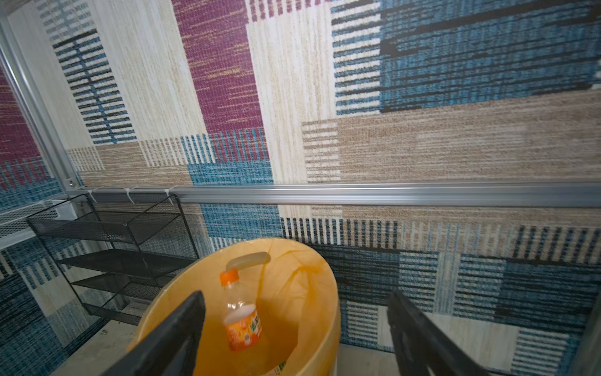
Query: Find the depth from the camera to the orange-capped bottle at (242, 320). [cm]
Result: About 37.4cm from the camera.
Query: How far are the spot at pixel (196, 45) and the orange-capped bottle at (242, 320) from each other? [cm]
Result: That's roughly 47.0cm.
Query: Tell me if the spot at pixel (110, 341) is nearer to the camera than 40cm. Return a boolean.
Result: false
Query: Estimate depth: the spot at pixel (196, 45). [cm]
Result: About 38.5cm.
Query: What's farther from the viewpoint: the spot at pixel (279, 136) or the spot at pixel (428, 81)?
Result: The spot at pixel (279, 136) lies farther out.
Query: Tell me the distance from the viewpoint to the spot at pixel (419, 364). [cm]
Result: Maybe 7.8cm.
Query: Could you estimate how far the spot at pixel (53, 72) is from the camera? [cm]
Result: Looks like 50.5cm.
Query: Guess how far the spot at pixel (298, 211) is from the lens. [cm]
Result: Somewhere near 46.2cm.
